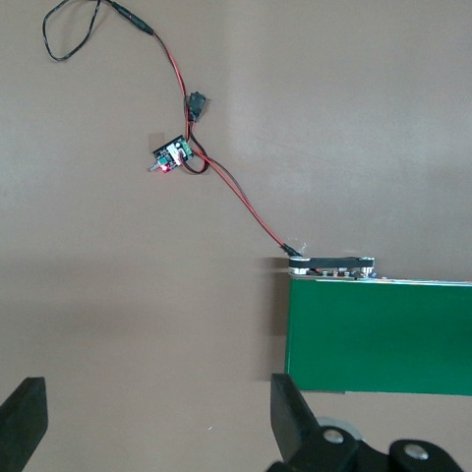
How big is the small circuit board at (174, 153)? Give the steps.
Actual size: about 6.2 cm
Opposite edges: (151, 167), (188, 145)
Size in pixels = sqrt((188 - 151)^2 + (167 - 145)^2) = 43 px
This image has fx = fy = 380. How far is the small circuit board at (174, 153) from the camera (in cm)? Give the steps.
Depth = focal length * actual size / size in pixels = 380 * 6.2 / 43 = 54.8 cm
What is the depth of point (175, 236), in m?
0.56
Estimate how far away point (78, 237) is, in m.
0.56
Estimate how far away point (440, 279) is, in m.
0.55
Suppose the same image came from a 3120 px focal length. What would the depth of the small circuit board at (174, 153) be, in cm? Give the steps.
Depth = focal length * actual size / size in pixels = 3120 * 6.2 / 43 = 449.9 cm
